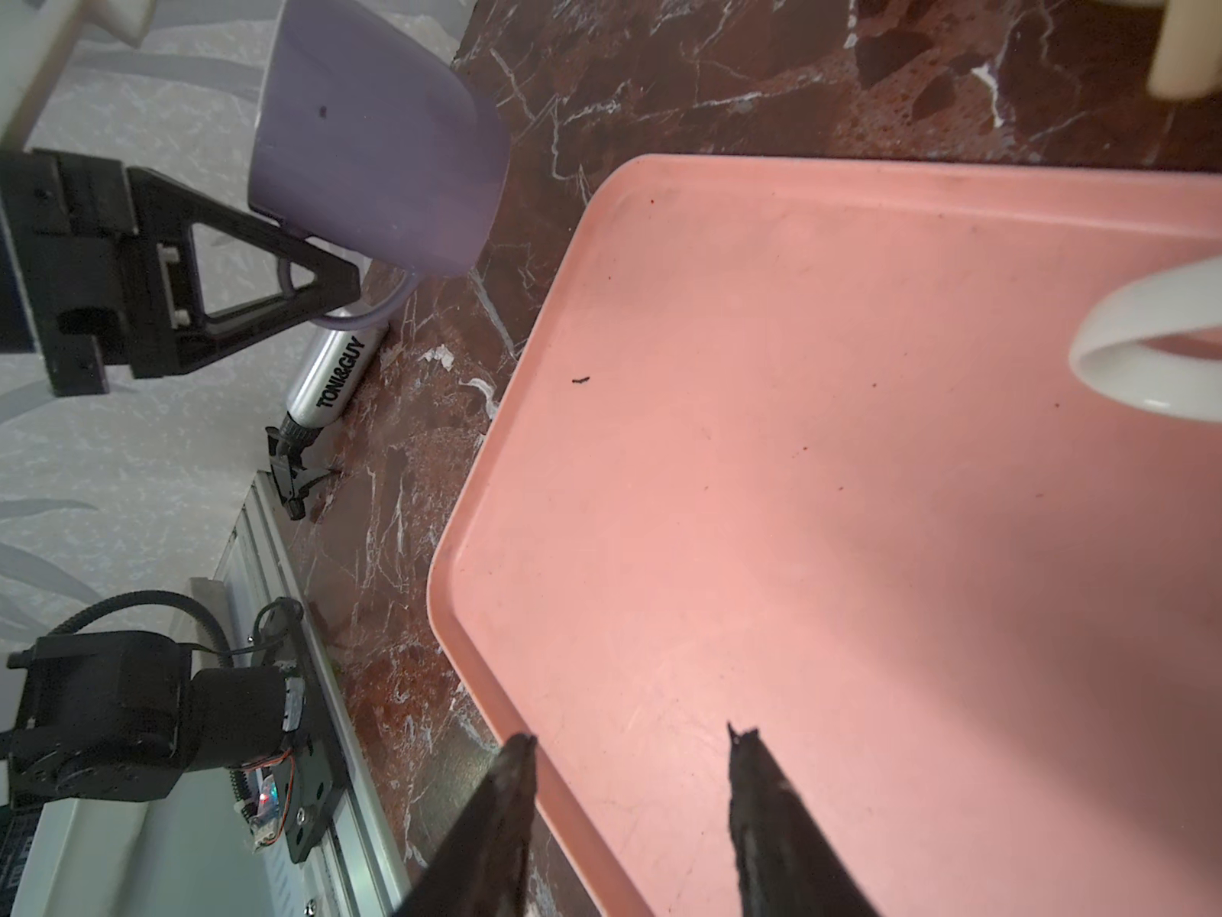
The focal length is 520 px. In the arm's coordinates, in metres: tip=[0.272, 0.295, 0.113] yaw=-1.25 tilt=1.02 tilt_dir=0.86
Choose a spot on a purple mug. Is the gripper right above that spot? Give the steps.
Purple mug: pixel (379, 144)
Spot straight below the gripper: (817, 714)
Offset right in the picture ≈ -0.087 m
Offset up in the picture ≈ 0.180 m
Picture right, in the arm's axes = (cos(yaw), sin(yaw)) = (cos(-1.25), sin(-1.25)) = (0.315, -0.949)
Picture up, in the arm's axes = (-sin(yaw), cos(yaw)) = (0.949, 0.315)
Move = offset right × picture right + offset up × picture up = -0.087 × (0.315, -0.949) + 0.180 × (0.949, 0.315) = (0.143, 0.139) m
New position = tip + move = (0.272, 0.295) + (0.143, 0.139) = (0.415, 0.434) m
Length of the move = √(0.143² + 0.139²) = 0.199 m
Lined up (within 0.02 m)? 0.199 ≥ 0.02, so no
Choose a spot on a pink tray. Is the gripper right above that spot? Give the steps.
Pink tray: pixel (863, 476)
Spot straight below the gripper: (817, 714)
Offset right in the picture ≈ 0.025 m
Offset up in the picture ≈ 0.070 m
Picture right, in the arm's axes = (cos(yaw), sin(yaw)) = (cos(-1.25), sin(-1.25)) = (0.315, -0.949)
Picture up, in the arm's axes = (-sin(yaw), cos(yaw)) = (0.949, 0.315)
Move = offset right × picture right + offset up × picture up = 0.025 × (0.315, -0.949) + 0.070 × (0.949, 0.315) = (0.074, -0.002) m
New position = tip + move = (0.272, 0.295) + (0.074, -0.002) = (0.346, 0.293) m
Length of the move = √(0.074² + (-0.002)²) = 0.074 m
Lined up (within 0.02 m)? 0.074 ≥ 0.02, so no
